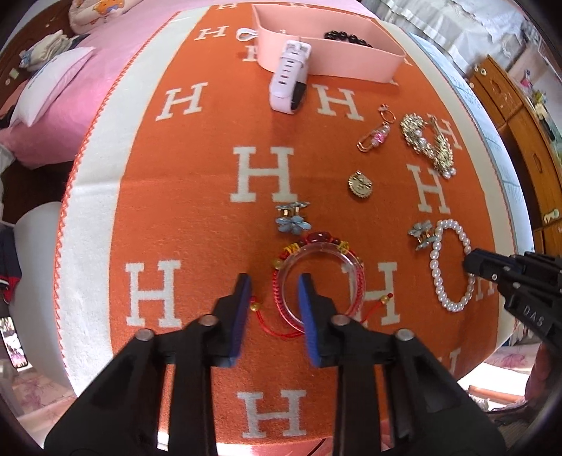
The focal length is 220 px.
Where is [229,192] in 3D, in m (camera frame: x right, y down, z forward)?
(-0.033, -0.022, 0.152)

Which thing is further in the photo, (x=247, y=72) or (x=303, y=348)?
(x=247, y=72)

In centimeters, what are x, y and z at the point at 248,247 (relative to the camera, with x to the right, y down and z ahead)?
(-1.8, 1.7, 14.2)

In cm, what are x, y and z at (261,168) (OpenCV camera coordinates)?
(-1.1, -4.0, 15.9)

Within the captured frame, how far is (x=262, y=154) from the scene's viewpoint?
0.163m

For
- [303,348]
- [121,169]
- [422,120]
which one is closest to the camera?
[303,348]

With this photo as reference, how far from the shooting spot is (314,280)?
0.138 metres

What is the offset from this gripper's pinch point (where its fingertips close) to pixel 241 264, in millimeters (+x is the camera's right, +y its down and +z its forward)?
(-22, -7, 8)

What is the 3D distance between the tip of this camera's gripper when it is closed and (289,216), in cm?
4.2

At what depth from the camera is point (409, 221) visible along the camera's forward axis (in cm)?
15.5

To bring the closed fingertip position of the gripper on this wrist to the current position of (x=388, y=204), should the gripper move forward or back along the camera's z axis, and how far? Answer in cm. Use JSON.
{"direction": "forward", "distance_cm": 2.7}

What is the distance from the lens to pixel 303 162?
0.163 m

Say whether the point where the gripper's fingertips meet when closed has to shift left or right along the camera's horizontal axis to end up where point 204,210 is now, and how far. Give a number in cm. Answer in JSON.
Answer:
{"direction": "left", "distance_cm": 5.0}

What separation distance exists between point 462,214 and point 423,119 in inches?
4.71

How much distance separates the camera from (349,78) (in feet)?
0.665

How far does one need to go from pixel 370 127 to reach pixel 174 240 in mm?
197

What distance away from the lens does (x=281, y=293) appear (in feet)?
0.434

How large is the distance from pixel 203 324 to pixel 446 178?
0.244 m

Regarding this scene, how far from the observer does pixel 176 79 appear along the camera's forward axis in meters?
0.189

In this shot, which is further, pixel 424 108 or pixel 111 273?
pixel 424 108

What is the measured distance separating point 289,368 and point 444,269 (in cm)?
15.1

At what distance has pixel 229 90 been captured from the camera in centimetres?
18.4

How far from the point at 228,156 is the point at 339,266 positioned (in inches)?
4.57

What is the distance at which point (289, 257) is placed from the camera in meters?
0.138

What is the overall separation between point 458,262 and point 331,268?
5.26 inches

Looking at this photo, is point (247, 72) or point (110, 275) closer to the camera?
point (110, 275)

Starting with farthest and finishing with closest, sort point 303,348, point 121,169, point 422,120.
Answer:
point 422,120 > point 121,169 > point 303,348
